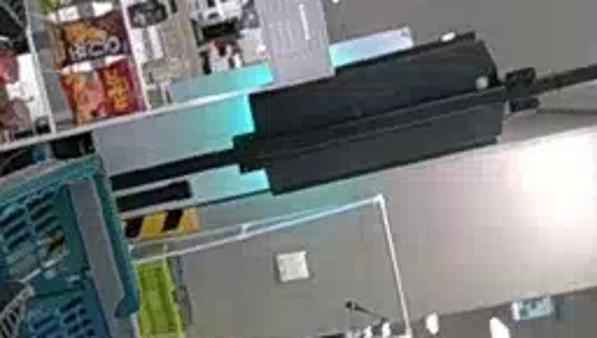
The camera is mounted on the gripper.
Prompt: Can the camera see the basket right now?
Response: Yes.

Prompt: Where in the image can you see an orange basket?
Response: Not in this picture.

